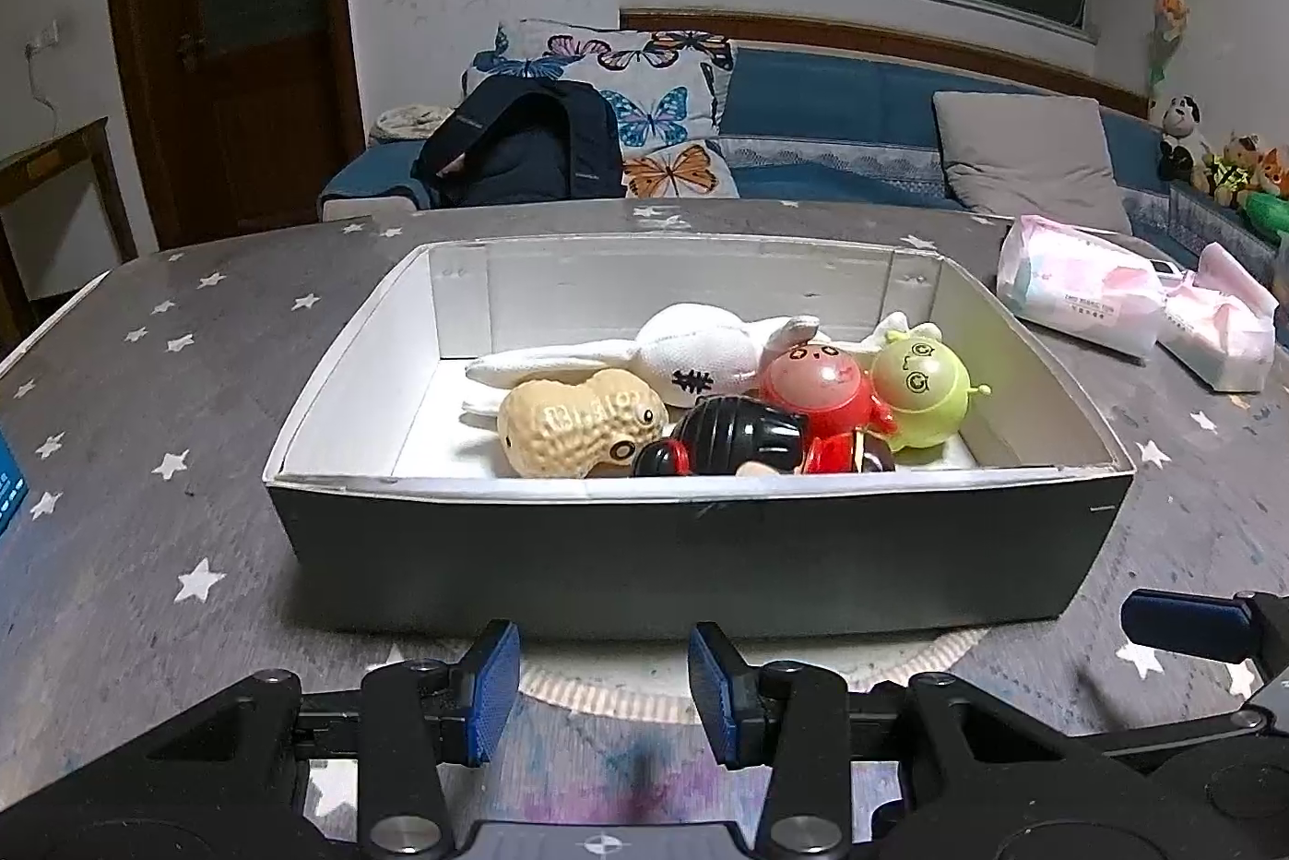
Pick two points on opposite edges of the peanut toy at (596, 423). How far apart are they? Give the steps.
True size ≈ 6.9 cm
Opposite edges: (499, 440), (668, 412)
Size in pixels = √((668 − 499)² + (440 − 412)²) = 171 px
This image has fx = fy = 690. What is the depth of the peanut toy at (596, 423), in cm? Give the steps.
Distance = focal length × true size / size in pixels = 690 × 6.9 / 171 = 27.8 cm
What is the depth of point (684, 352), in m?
0.29
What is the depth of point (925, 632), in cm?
22.2
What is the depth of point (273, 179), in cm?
200.7
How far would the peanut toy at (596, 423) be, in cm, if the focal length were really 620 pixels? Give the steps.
Distance = focal length × true size / size in pixels = 620 × 6.9 / 171 = 25.0 cm
